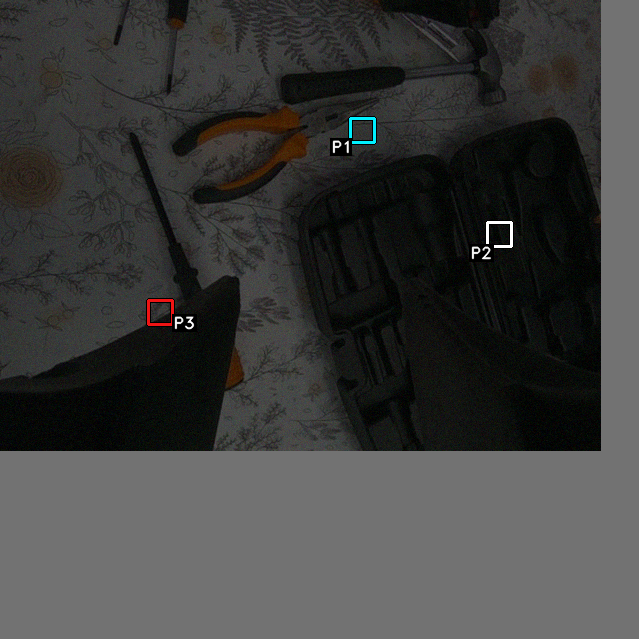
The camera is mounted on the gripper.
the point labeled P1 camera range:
37.0 cm
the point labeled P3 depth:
31.6 cm
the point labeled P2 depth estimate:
38.2 cm
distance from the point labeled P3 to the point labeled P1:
21.1 cm
